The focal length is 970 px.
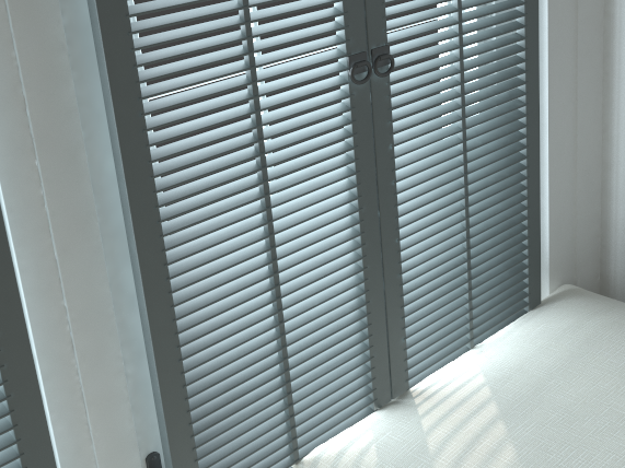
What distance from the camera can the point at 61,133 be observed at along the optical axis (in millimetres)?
1173

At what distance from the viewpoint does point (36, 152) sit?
116 cm

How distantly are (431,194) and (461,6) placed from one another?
0.31 m

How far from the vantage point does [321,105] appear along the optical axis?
4.51 ft

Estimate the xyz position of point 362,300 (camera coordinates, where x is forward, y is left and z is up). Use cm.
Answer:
(155, -8, -10)

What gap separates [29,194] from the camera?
1167mm

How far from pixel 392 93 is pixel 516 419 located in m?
0.54

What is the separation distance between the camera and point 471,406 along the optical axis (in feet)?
5.08

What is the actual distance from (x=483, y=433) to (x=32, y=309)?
27.3 inches

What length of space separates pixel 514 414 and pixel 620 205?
66 centimetres

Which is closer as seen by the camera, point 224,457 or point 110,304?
point 110,304

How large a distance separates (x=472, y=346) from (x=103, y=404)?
2.41ft

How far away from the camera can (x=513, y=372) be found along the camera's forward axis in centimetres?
162

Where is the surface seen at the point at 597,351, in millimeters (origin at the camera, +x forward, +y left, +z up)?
(1648, -484, -200)

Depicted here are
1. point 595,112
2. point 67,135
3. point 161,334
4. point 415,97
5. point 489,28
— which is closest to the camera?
point 67,135

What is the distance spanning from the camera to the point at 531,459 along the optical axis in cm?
141

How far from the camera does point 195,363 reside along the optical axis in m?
1.33

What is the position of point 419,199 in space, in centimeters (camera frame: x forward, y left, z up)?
(159, -18, 6)

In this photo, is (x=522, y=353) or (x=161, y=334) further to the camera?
(x=522, y=353)

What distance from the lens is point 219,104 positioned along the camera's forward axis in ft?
4.13

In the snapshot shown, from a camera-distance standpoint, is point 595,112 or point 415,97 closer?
point 415,97

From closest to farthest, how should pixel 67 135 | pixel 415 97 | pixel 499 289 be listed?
pixel 67 135 → pixel 415 97 → pixel 499 289

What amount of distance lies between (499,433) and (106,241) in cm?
66
